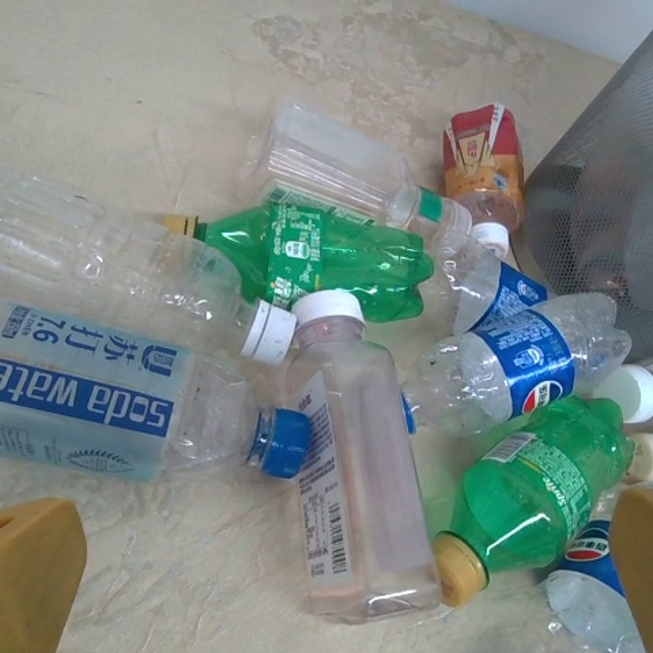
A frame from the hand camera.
1. Would a block dropped immediately to the image-right of the green Sprite bottle @ [531, 490] crowd the space between the green Sprite bottle @ [531, 490] and the white cap @ [271, 332]?
1. yes
2. no
2. no
2. If the green Sprite bottle @ [531, 490] stays put and the white cap @ [271, 332] is nudged so they separate, which way is the white cap @ [271, 332] nudged, right or left, as the camera sees it?
1. left
2. right
1. left
3. Which has less clearance from the photo's top edge, the green Sprite bottle @ [531, 490] or the white cap @ [271, 332]?
1. the green Sprite bottle
2. the white cap
2. the white cap
